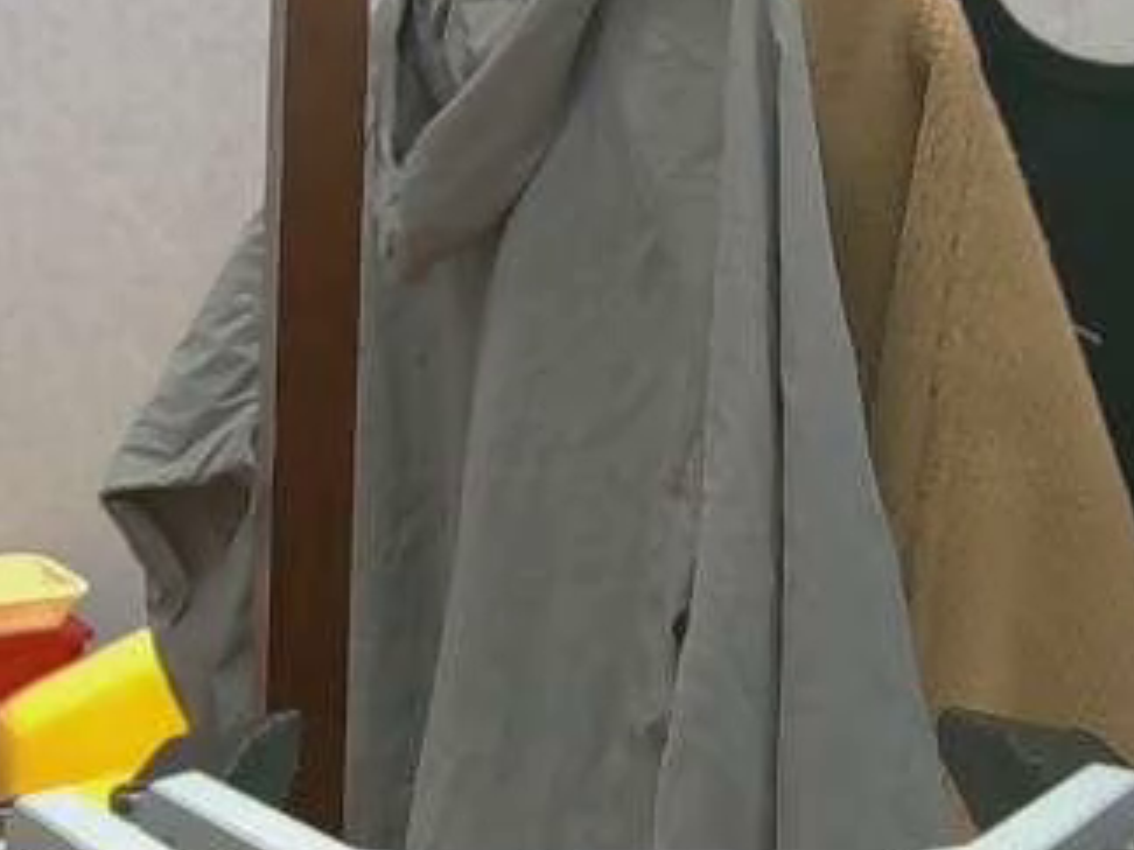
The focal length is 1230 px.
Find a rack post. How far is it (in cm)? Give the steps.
Pixel: (330, 96)
Edge pixels: (268, 193), (362, 196)
Apparent size = √((362 - 268)² + (196 - 193)²) = 94 px
True size ≈ 4.5 cm
Distance = focal length · true size / apparent size = 1230 · 4.5 / 94 = 58.9 cm
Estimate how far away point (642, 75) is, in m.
0.487
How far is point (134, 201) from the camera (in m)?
1.805
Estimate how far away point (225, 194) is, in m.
1.900
